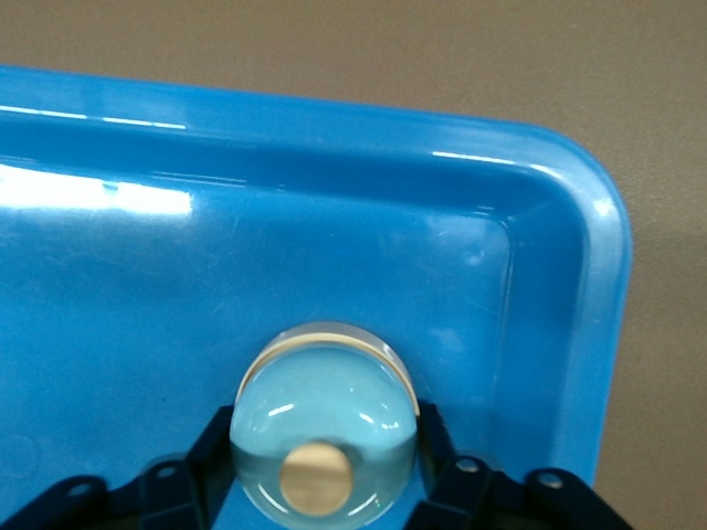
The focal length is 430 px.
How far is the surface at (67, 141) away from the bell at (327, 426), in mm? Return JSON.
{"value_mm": 116}
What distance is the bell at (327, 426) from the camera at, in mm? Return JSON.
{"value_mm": 120}
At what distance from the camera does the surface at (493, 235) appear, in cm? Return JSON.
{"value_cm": 14.8}
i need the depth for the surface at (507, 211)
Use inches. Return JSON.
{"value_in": 5.4}
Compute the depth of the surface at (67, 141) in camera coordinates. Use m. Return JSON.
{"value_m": 0.130}
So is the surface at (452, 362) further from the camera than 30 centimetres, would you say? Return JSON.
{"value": false}
